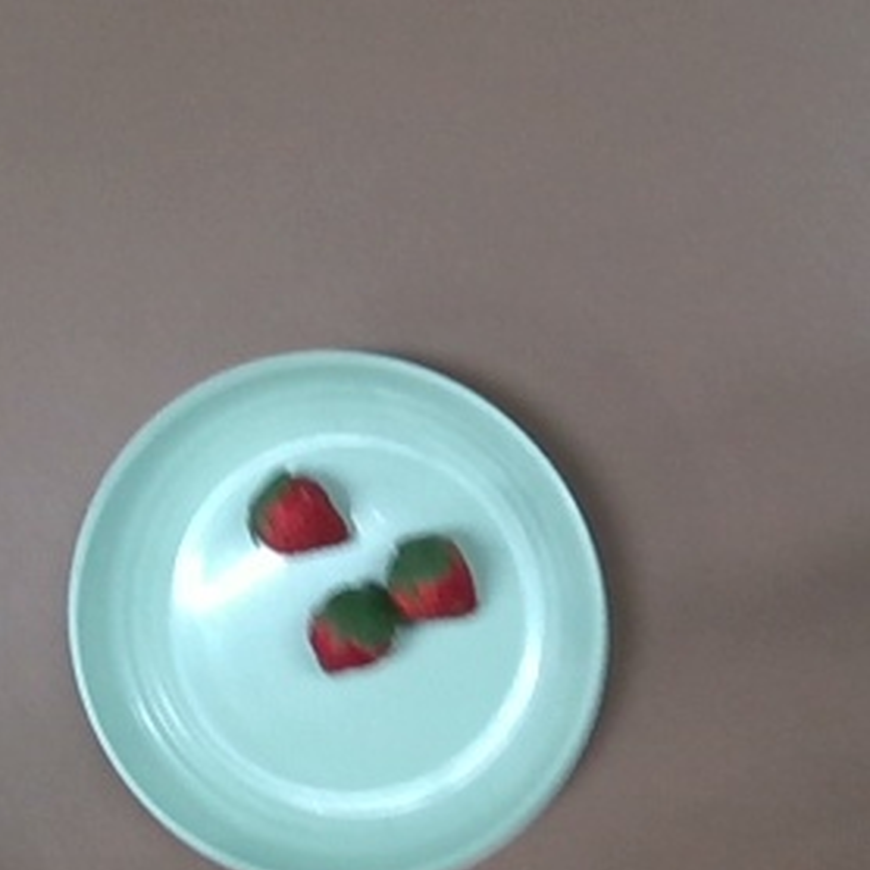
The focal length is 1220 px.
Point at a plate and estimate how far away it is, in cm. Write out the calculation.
Position in the image: (258, 749)
Opposite edges: (70, 624), (608, 624)
Span in pixels = 608 - 70 = 538 px
Real span ≈ 20.1 cm
Depth = focal length × real span / span in pixels = 1220 × 20.1 / 538 = 45.6 cm
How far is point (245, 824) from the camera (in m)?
0.464
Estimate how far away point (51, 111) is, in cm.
46.0
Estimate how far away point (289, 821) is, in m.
0.466
